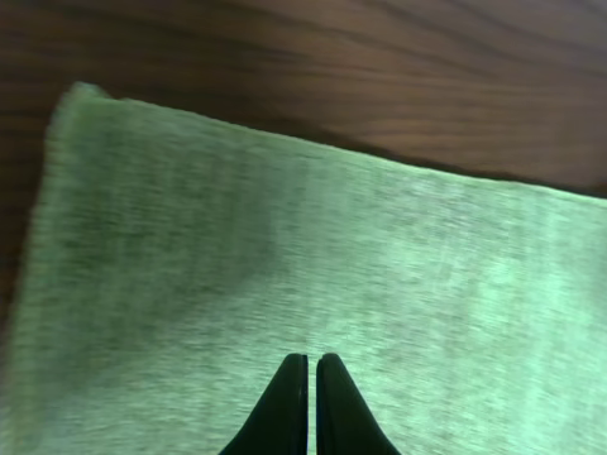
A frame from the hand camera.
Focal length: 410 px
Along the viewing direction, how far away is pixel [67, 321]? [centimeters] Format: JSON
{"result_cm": 10.0}

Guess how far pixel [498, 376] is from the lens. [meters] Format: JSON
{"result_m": 0.179}

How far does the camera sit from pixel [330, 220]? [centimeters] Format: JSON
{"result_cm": 13.7}

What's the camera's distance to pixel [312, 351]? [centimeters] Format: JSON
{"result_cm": 13.5}

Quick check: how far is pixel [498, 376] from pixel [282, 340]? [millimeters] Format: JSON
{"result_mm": 110}

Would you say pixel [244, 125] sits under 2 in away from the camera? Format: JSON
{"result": false}

